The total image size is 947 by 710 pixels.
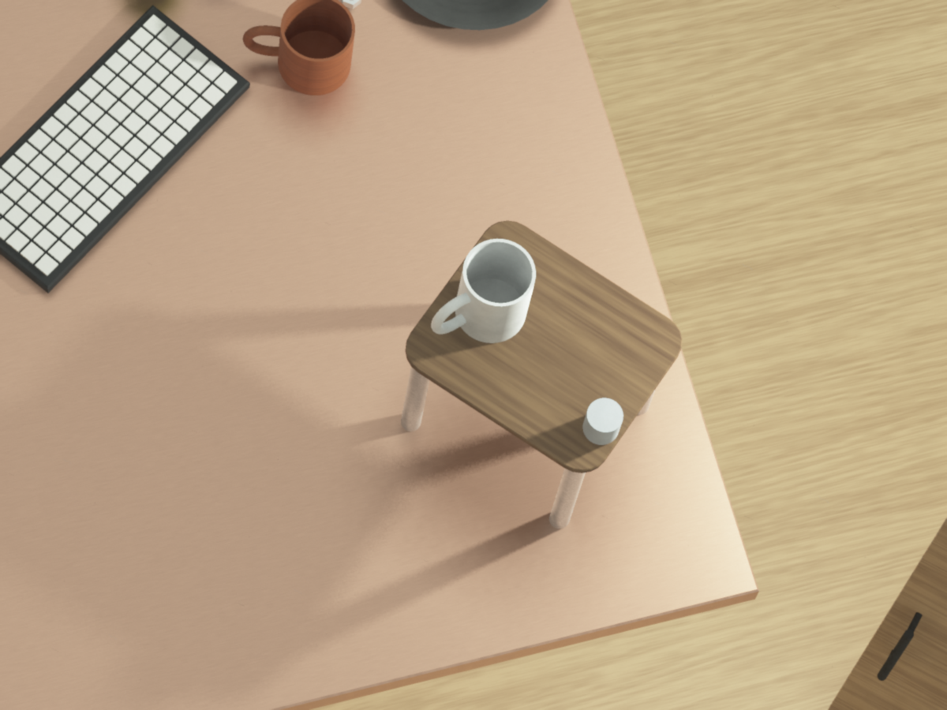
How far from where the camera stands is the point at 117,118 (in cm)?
372.4

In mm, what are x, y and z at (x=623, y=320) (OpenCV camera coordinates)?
(140, -32, 3506)

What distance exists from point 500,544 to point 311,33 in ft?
1.878

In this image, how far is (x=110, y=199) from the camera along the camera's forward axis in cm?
369.1

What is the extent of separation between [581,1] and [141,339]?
4.430 feet

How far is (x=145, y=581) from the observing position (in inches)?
140.48

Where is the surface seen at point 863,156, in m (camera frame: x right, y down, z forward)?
(0.501, -0.255, 4.799)

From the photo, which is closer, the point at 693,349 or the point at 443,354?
the point at 443,354

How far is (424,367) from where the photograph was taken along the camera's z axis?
3472 millimetres

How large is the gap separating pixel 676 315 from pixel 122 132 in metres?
1.162

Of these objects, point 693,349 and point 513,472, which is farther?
point 693,349

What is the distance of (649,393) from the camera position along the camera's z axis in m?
3.482

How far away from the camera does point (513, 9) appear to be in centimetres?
380.7

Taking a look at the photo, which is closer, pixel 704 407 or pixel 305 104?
pixel 305 104

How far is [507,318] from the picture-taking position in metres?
3.434

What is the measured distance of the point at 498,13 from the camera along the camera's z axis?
380.6 centimetres

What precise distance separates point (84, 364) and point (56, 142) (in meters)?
0.234
